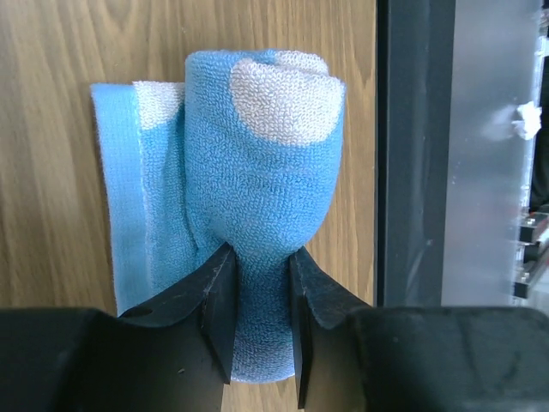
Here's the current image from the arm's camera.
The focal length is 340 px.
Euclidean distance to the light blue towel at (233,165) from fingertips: 4.8 centimeters
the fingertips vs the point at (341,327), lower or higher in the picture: higher
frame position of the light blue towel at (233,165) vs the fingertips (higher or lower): higher
